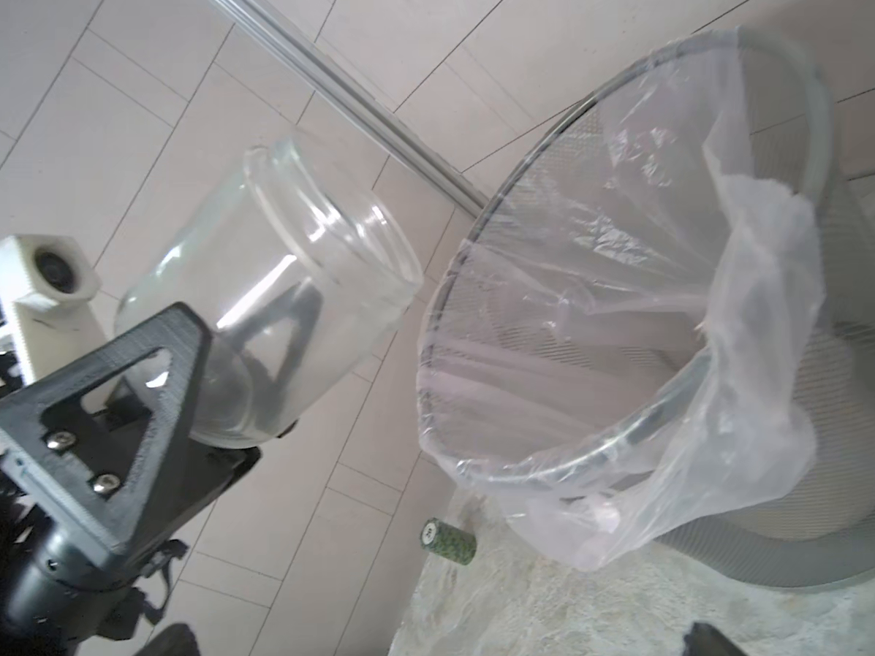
Operator: vertical offset, wrist-cam image, gripper line to the held jar
Report lengths in inches.
Robot: 1.2 up
Operator: The held jar, left or right of the fingertips, and how much, in inches?
Robot: 2.3 left
Operator: Need depth of the held jar from the camera. Report lengths in inches. Leave out the unit.
Robot: 7.5
